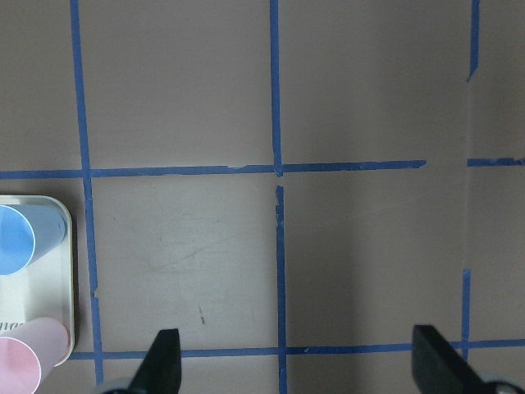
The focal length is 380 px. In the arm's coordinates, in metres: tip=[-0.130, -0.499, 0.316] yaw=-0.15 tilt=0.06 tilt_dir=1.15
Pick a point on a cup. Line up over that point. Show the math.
Cup: at (31, 229)
Spot straight below the gripper: (272, 229)
Gap right in the image ~ -0.254 m
Gap up in the image ~ 0.017 m
Image right, in the arm's axes = (cos(yaw), sin(yaw)) = (cos(-0.15), sin(-0.15)) = (0.989, -0.149)
Image up, in the arm's axes = (-sin(yaw), cos(yaw)) = (0.149, 0.989)
Move = gap right * image right + gap up * image up = -0.254 * (0.989, -0.149) + 0.017 * (0.149, 0.989) = (-0.249, 0.055) m
Target = tip + move = (-0.130, -0.499) + (-0.249, 0.055) = (-0.379, -0.444) m
Length of the move = sqrt((-0.249)**2 + 0.055**2) = 0.255 m
Already lined up (within 0.02 m)? 0.255 >= 0.02, so no
